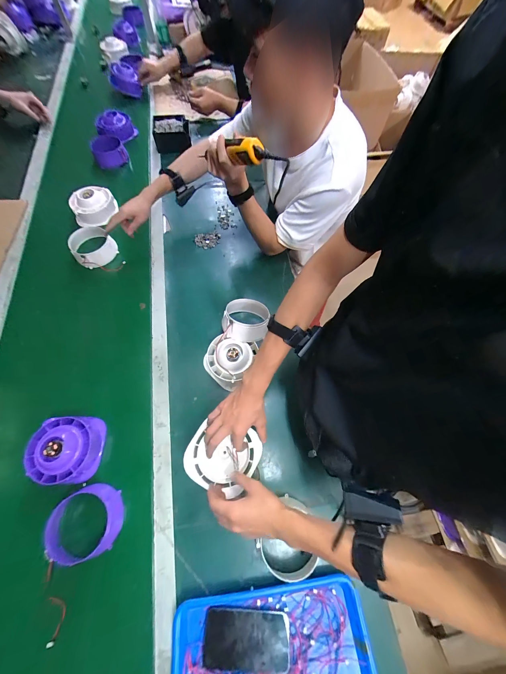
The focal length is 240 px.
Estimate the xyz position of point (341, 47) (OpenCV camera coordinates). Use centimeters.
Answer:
(16.2, -53.1, 44.6)

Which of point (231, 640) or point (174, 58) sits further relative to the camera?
point (174, 58)

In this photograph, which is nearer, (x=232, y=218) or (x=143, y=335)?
(x=232, y=218)

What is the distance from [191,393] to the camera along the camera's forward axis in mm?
615

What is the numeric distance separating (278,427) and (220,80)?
1583 millimetres

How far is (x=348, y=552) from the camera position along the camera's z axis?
31.0cm

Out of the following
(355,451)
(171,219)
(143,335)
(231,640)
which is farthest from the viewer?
(143,335)

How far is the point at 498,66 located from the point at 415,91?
2335 mm

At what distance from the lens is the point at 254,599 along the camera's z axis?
44.5cm

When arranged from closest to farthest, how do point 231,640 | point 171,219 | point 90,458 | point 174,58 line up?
point 231,640 → point 90,458 → point 171,219 → point 174,58

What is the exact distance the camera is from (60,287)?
0.766 metres

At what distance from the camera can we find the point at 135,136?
988 millimetres

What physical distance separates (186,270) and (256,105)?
1.529ft

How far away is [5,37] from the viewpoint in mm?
1043

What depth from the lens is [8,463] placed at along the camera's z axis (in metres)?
0.628

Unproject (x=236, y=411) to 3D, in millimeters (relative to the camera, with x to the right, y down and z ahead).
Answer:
(-32, 144, 470)

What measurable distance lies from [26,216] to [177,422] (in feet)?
2.813

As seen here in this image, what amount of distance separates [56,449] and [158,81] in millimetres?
1494

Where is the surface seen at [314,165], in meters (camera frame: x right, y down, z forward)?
(0.151, -0.422, 0.598)

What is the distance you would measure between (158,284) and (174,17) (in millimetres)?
1450

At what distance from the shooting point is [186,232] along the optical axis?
818 mm

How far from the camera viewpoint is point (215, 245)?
80.5 cm

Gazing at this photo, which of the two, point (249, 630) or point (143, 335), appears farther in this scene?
point (143, 335)
